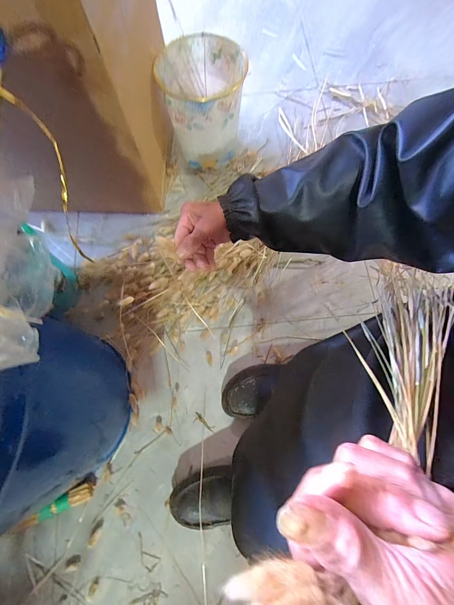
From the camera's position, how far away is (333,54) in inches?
39.59

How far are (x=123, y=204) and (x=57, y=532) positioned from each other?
808 mm

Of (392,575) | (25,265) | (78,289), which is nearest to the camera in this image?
(392,575)

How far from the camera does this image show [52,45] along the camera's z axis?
403 millimetres

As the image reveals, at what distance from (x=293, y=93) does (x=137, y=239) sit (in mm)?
741

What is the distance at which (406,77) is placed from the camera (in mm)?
959

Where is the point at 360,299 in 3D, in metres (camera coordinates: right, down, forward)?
(0.348, -0.007, 0.716)

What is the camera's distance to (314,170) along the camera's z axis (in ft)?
1.21

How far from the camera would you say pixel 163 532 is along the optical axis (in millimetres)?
588

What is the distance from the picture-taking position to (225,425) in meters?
0.65

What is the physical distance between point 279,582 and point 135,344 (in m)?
0.59

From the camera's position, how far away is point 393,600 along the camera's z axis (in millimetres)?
112

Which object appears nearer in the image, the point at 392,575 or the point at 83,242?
the point at 392,575

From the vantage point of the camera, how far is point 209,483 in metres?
0.56

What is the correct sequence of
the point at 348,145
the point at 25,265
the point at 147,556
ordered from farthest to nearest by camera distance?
the point at 147,556 > the point at 348,145 > the point at 25,265

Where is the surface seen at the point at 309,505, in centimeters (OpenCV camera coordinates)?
(3.7, 9.1, 12.3)

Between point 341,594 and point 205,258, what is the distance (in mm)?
404

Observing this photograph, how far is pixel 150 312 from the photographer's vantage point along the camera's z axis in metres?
0.69

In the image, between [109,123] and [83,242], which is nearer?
[109,123]

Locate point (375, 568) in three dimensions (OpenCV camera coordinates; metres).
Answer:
(0.063, 0.113, 0.117)

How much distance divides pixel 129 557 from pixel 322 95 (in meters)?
1.39

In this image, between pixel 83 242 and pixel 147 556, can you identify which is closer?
pixel 147 556

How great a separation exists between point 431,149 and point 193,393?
612 mm
